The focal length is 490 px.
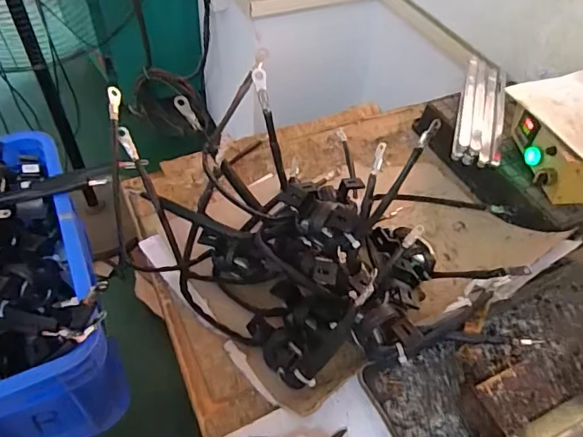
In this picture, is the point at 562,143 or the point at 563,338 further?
the point at 562,143

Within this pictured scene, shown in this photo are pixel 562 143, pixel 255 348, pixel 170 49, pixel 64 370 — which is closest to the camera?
pixel 64 370

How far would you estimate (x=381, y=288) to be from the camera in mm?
638

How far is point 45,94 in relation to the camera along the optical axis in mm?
1476

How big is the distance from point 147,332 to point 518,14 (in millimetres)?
1297

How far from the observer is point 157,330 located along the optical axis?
1483 mm

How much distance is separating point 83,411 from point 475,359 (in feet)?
1.594

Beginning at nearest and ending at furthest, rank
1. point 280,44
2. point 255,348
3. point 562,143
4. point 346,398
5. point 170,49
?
point 346,398, point 255,348, point 562,143, point 280,44, point 170,49

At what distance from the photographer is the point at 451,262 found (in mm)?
750

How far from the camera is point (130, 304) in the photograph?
63.52 inches

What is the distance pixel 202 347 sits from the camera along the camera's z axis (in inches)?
25.99

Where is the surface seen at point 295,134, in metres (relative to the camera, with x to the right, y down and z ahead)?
(0.009, -0.162, 0.940)

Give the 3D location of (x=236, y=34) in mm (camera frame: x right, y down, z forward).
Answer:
(-182, -616, 1627)

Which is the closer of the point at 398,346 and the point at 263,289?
the point at 398,346

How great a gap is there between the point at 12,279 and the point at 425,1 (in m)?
1.182

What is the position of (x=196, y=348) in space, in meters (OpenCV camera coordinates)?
(-0.129, 0.176, 0.660)

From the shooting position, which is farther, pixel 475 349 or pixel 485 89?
pixel 485 89

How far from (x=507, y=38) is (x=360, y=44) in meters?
0.505

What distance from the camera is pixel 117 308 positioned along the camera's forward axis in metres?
1.623

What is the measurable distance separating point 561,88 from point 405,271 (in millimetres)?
445

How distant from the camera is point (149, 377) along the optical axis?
1.365 m

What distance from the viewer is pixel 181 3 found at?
1867mm

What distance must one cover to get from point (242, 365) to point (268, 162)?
0.393m
